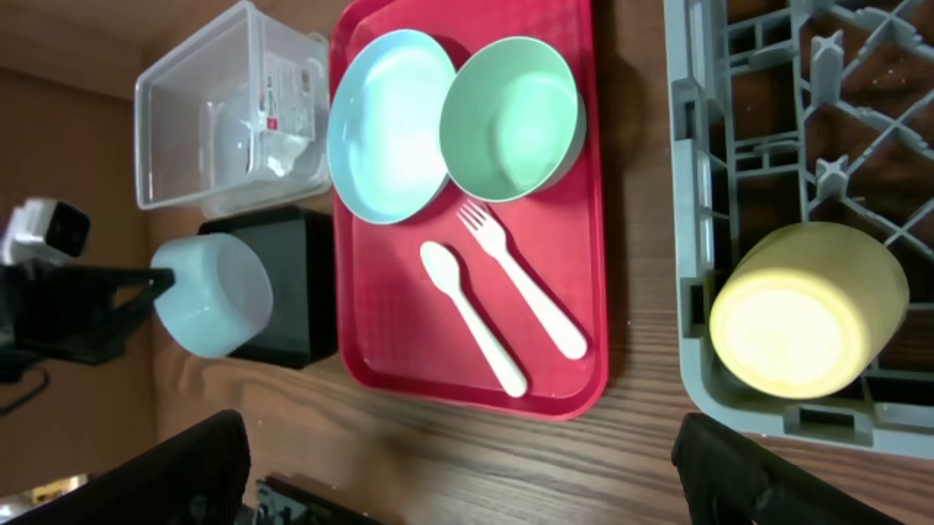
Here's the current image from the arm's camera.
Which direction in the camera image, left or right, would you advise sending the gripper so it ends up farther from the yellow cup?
left
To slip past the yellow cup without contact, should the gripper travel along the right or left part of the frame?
left
